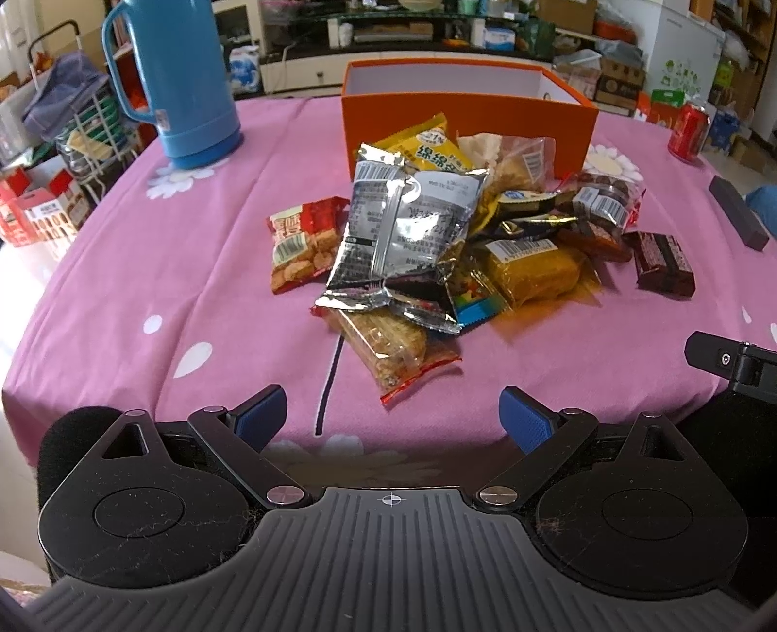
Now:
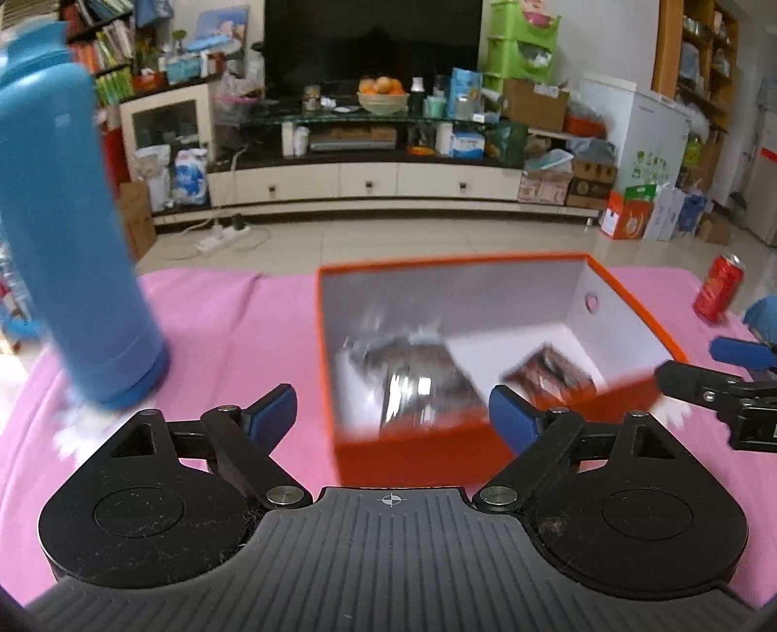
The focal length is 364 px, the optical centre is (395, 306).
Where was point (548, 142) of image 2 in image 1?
[577, 41]
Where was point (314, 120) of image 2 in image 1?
[357, 16]
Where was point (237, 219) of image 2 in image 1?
hidden
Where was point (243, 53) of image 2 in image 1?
out of view
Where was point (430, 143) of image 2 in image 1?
[466, 37]
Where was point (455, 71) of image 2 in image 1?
out of view
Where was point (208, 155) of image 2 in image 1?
[260, 50]
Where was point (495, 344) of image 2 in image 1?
hidden
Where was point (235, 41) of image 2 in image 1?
out of view
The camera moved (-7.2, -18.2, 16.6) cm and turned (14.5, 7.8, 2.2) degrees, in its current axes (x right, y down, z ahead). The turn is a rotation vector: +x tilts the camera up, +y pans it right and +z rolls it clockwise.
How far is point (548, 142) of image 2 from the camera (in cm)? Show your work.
Match in image 1: (577, 41)
Lens distortion: too large to triangulate
Depth: about 149.7 cm
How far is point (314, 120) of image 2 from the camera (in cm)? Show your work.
Match in image 1: (357, 16)
Lens distortion: too large to triangulate
Depth: about 132.0 cm
